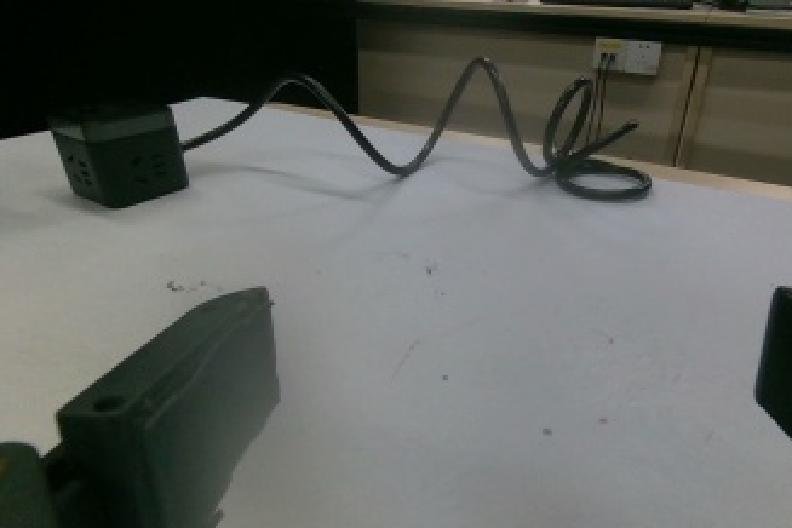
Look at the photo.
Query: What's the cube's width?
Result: 0.075 meters
